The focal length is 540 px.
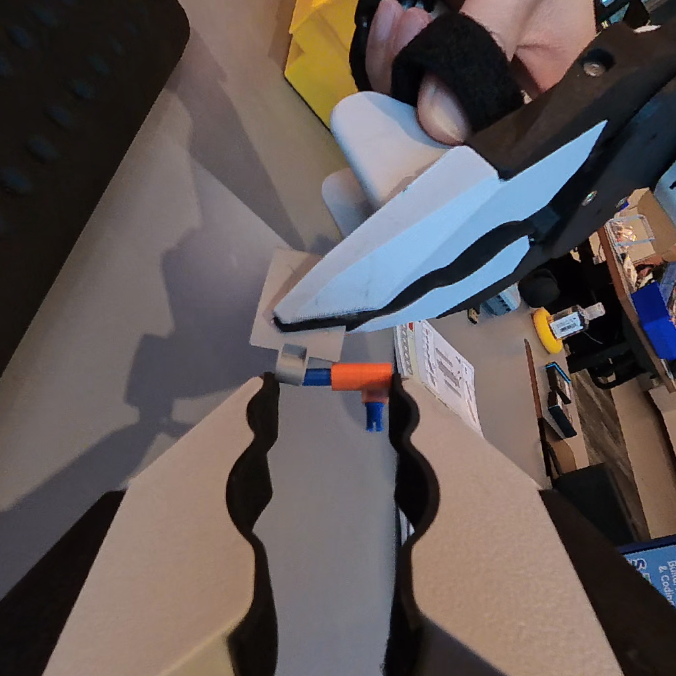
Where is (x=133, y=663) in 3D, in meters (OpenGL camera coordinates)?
(-0.025, -0.041, -0.060)

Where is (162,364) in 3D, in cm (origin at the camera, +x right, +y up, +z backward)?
(-7.4, -1.4, -23.1)

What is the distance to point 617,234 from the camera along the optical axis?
2676 mm

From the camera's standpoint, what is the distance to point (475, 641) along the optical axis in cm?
6.3

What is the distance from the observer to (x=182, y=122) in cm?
31.9

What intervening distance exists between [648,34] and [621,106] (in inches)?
0.69

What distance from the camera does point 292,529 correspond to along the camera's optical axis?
0.797ft

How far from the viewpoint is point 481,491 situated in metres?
0.090

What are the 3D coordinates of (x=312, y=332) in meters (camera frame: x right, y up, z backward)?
(-0.006, 0.000, -0.147)

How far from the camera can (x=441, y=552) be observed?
0.077m

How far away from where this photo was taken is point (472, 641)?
62 mm

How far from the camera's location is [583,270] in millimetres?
2434

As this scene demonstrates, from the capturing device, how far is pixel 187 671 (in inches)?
2.34
